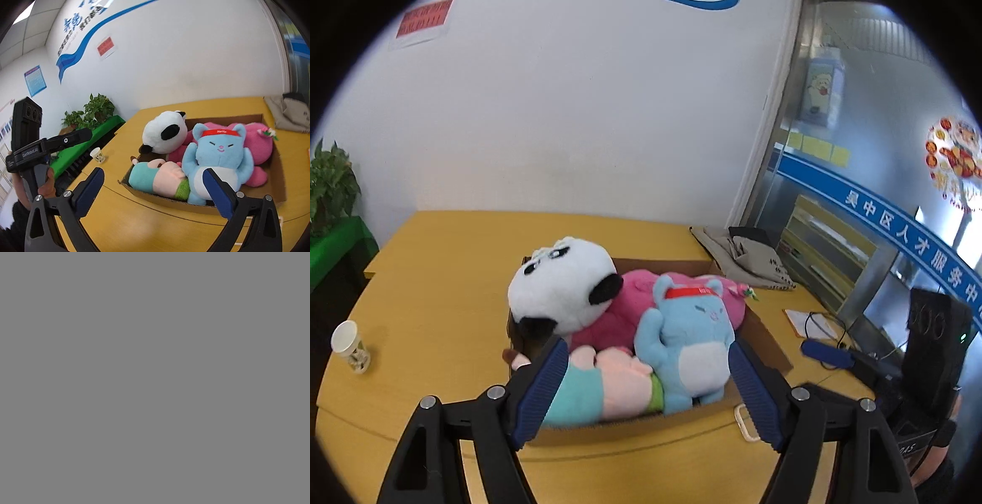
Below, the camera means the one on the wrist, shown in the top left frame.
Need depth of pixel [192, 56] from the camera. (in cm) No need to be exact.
59

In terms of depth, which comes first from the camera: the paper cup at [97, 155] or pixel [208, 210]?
pixel [208, 210]

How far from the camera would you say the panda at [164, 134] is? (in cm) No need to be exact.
31

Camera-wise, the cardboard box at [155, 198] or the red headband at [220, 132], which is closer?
red headband

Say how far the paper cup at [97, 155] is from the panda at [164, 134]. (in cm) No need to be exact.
42

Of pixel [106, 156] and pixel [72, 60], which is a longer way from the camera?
pixel [72, 60]

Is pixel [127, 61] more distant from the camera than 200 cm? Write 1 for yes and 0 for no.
0

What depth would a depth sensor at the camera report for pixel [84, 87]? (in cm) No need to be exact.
130

